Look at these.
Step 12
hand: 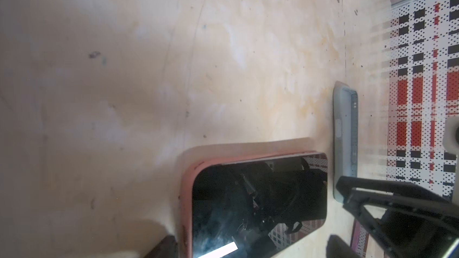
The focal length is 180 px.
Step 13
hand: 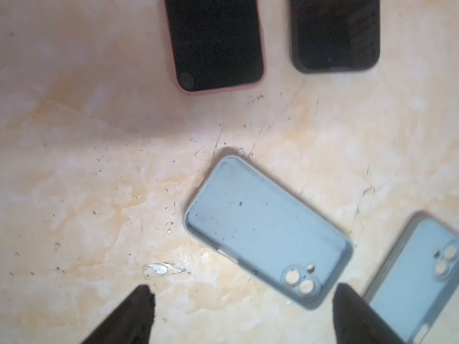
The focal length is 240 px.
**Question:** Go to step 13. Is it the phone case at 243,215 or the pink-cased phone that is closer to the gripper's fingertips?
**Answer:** the phone case

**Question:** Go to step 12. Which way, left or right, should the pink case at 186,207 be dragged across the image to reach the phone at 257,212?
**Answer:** right

